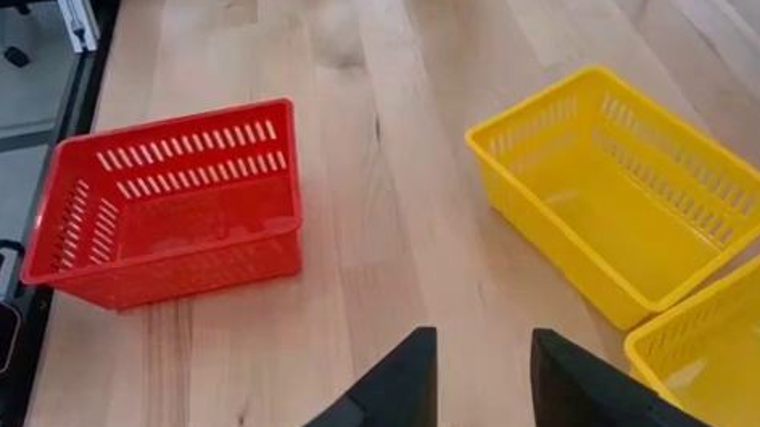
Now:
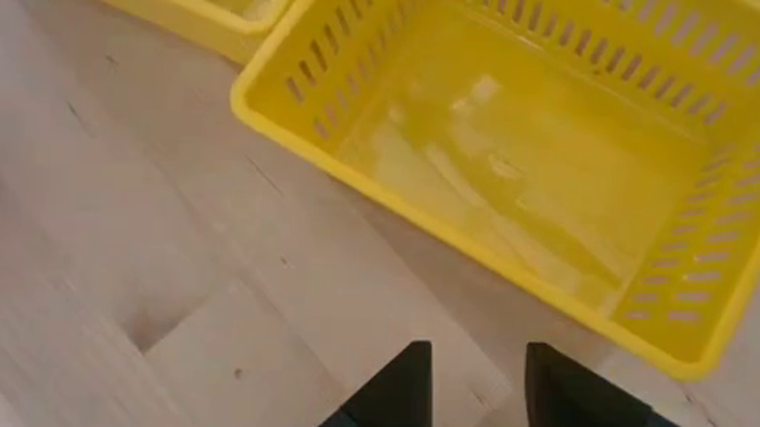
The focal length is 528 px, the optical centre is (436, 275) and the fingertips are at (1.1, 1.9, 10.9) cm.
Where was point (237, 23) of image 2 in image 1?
[644, 302]
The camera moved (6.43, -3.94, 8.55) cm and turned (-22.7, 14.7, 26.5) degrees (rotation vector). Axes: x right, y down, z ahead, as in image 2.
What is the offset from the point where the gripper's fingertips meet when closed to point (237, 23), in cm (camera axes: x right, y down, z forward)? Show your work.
In image 1: (644, 302)
Lens distortion: small
With the camera's turn undone = (644, 302) rotated by (22.7, -14.7, -26.5) degrees = (454, 27)
Parallax in x = 454 - 237 = 217 px
Pixels from centre = 454 - 436 = 18 px
Depth = (focal length × move right - pixels from centre × move ahead) / parallax = (528 × 6.43 - 18 × 8.55) / 217 = (3395.04 - 153.9) / 217 = 3241.14 / 217 = 14.9 cm
Right of the camera = (x - centre x) × depth / focal length = (237 - 436) × 14.9 / 528 = -5.6 cm
Down from the camera = (y - centre y) × depth / focal length = (23 - 275) × 14.9 / 528 = -7.1 cm
From the fingertips = (right, down, depth) - fingertips = (-5.6, -7.1, 14.9) - (1.1, 1.9, 10.9) = (-6.7, -9.0, 4.0) cm
Would the fingertips close on that exact spot? no
